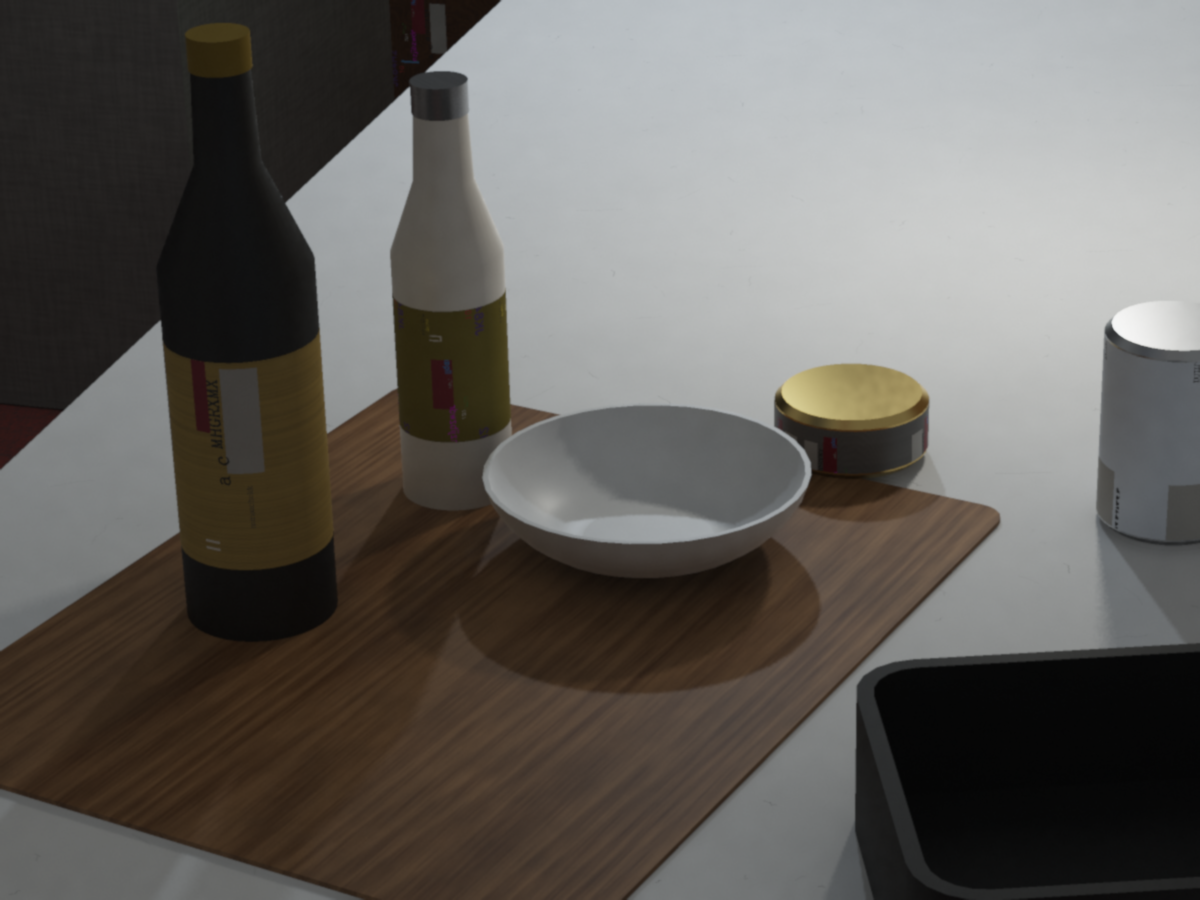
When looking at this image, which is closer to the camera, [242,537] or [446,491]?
[242,537]

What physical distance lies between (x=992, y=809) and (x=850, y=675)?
0.141m

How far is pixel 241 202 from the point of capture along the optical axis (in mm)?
1477

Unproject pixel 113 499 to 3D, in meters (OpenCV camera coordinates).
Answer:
(-0.265, 0.027, 1.714)

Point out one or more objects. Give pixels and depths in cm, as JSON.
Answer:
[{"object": "can", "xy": [855, 419], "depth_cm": 169.4}]

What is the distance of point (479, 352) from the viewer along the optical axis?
165.1 centimetres

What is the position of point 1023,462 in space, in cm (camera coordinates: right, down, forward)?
(23.2, 0.7, 172.8)

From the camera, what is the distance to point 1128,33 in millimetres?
2421

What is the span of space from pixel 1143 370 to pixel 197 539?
1.583 ft

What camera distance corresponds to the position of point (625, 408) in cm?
170.0

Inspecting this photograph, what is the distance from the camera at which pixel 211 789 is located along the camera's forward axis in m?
1.429

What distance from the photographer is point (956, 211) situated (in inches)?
81.94

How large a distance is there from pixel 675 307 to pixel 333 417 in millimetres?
252

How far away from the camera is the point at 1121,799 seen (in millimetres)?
1401

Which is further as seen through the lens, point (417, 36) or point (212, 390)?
point (417, 36)

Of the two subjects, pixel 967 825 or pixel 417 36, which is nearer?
pixel 967 825

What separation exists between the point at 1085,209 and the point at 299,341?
29.37 inches

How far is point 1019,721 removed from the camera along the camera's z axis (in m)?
1.397
